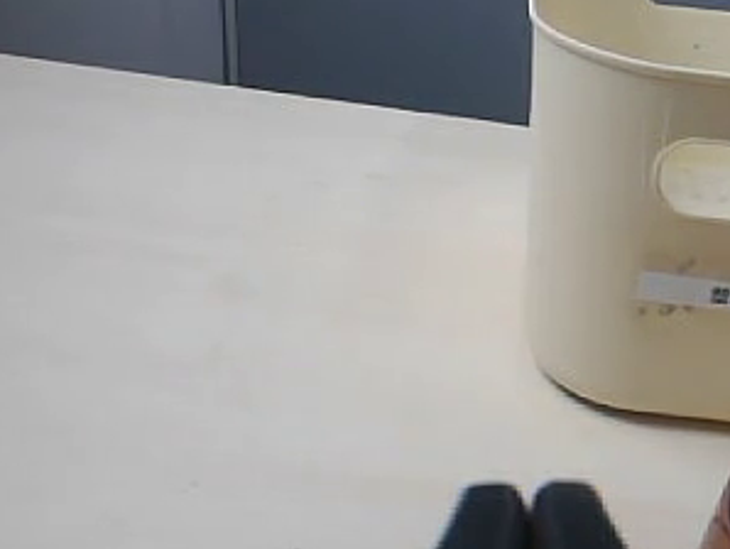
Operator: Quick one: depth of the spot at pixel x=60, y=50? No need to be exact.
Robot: Looks like 114 cm.
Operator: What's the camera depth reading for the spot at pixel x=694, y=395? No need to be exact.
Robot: Roughly 47 cm from the viewpoint.
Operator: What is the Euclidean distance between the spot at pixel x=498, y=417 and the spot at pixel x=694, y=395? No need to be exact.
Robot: Approximately 8 cm.
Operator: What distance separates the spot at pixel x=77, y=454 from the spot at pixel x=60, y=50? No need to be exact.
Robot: Just about 75 cm.
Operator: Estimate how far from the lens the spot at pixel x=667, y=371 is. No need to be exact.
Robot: About 46 cm.
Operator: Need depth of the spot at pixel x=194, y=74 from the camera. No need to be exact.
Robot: The depth is 114 cm.
